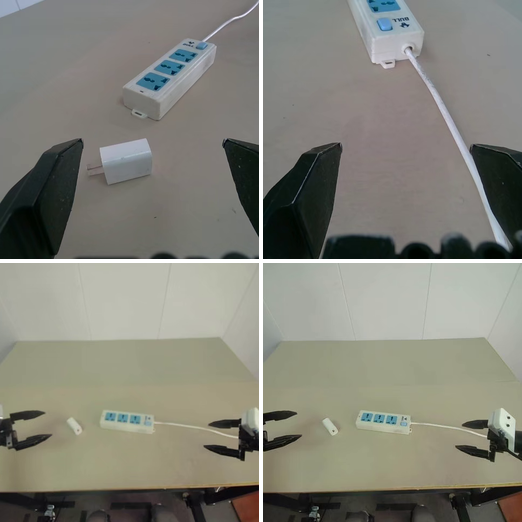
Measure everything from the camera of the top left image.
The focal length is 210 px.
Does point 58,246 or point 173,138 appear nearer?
point 58,246

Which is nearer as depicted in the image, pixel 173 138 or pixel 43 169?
pixel 43 169

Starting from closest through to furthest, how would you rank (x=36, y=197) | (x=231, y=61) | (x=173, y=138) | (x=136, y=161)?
(x=36, y=197)
(x=136, y=161)
(x=173, y=138)
(x=231, y=61)

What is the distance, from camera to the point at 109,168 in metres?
0.189

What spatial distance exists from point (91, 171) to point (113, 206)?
0.045 m

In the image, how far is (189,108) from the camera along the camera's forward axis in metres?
0.280

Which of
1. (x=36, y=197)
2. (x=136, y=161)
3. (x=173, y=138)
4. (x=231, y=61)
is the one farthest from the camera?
(x=231, y=61)

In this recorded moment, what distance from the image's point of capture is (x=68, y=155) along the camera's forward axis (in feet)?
0.272

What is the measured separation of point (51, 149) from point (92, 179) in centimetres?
14.1

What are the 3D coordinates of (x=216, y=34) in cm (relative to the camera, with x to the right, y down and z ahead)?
(17.5, -19.2, 42.5)

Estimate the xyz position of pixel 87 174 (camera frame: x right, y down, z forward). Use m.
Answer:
(-0.043, 0.046, 0.220)

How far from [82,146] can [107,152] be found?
87 millimetres

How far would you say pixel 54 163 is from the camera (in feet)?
0.233

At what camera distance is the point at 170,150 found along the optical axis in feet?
0.767

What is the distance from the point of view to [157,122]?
0.878ft

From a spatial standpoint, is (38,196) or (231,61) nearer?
(38,196)

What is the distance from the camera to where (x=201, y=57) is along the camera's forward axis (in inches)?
12.02

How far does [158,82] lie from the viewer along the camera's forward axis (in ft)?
0.886

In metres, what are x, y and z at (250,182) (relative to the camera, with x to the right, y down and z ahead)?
(0.046, 0.020, 0.079)

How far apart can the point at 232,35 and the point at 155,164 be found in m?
0.345

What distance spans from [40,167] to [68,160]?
0.015m

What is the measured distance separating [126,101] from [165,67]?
0.245 feet

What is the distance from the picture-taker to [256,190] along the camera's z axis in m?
0.075
